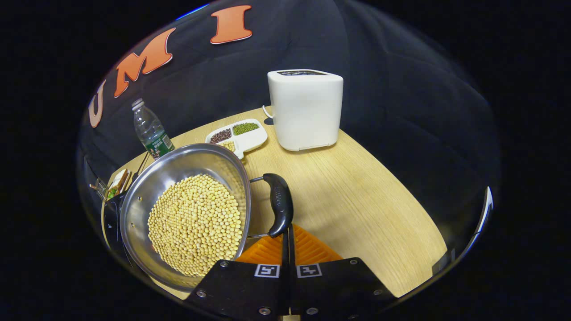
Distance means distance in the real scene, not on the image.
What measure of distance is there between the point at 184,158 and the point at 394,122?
75.8 cm

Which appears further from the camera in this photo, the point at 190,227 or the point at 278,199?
the point at 190,227

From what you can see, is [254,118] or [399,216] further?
[254,118]

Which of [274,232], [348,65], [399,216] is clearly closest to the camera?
[274,232]

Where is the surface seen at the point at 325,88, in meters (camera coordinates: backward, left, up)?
(-0.182, -0.060, 0.128)

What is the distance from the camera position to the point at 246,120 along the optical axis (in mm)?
383

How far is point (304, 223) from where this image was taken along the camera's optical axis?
0.565 ft

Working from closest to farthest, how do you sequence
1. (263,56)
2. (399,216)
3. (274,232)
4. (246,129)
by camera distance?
(274,232) < (399,216) < (246,129) < (263,56)

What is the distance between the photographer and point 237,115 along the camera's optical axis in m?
0.467

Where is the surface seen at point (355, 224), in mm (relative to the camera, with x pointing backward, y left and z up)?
(-159, -94, -93)

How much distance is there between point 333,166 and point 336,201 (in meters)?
0.078

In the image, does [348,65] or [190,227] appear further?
[348,65]

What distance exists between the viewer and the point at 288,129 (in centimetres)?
23.7

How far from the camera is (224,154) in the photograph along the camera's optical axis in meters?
0.201

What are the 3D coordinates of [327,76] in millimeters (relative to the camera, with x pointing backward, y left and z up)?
(-173, -64, 150)

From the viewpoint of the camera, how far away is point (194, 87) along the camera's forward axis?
0.391m

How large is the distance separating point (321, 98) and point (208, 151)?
20.7 cm

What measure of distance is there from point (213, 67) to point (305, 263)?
2.088ft

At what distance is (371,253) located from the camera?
0.122 m

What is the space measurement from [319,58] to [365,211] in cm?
67.5

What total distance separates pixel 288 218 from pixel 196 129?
0.487 meters

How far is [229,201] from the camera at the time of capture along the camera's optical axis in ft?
0.653

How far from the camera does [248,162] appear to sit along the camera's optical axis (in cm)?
27.5
